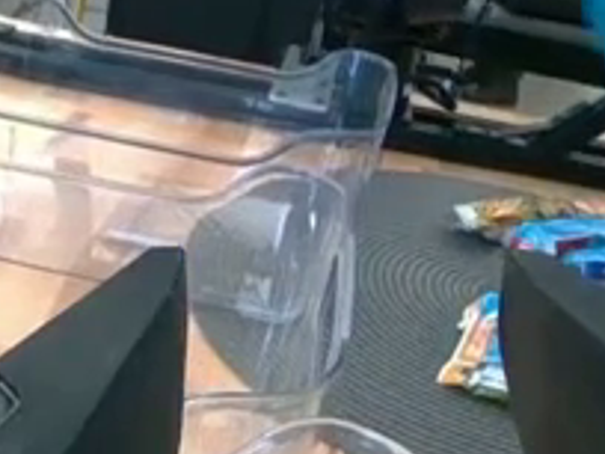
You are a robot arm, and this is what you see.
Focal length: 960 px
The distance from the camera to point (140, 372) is 83 mm.
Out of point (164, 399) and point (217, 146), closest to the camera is point (164, 399).
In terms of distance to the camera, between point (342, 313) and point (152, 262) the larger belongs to point (342, 313).
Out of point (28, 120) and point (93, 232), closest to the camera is point (93, 232).
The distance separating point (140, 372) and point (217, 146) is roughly 460 mm.
